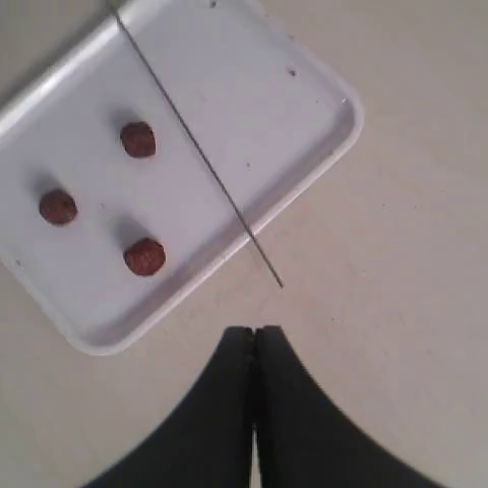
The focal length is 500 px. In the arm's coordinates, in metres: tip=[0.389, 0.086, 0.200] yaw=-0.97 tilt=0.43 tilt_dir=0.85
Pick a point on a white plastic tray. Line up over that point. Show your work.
White plastic tray: at (270, 116)
Going straight down, the gripper lands at: (283, 294)
Error right in the picture: about -0.012 m
Error up in the picture: about 0.131 m
Picture right, in the arm's axes = (cos(yaw), sin(yaw)) = (cos(-0.97), sin(-0.97)) = (0.565, -0.825)
Picture up, in the arm's axes = (-sin(yaw), cos(yaw)) = (0.825, 0.565)
Move = error right * picture right + error up * picture up = -0.012 * (0.565, -0.825) + 0.131 * (0.825, 0.565) = (0.101, 0.084) m
New position = tip + move = (0.389, 0.086) + (0.101, 0.084) = (0.490, 0.170) m
Distance to move = sqrt(0.101^2 + 0.084^2) = 0.131 m
Lined up before the move (within 0.02 m)? 0.131 >= 0.02, so no
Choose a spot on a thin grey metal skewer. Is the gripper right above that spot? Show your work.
Thin grey metal skewer: at (122, 25)
Going straight down, the gripper lands at: (283, 294)
Error right in the picture: about -0.131 m
Error up in the picture: about 0.206 m
Picture right, in the arm's axes = (cos(yaw), sin(yaw)) = (cos(-0.97), sin(-0.97)) = (0.565, -0.825)
Picture up, in the arm's axes = (-sin(yaw), cos(yaw)) = (0.825, 0.565)
Move = error right * picture right + error up * picture up = -0.131 * (0.565, -0.825) + 0.206 * (0.825, 0.565) = (0.096, 0.224) m
New position = tip + move = (0.389, 0.086) + (0.096, 0.224) = (0.485, 0.310) m
Distance to move = sqrt(0.096^2 + 0.224^2) = 0.244 m
Lined up (within 0.02 m)? 0.244 >= 0.02, so no
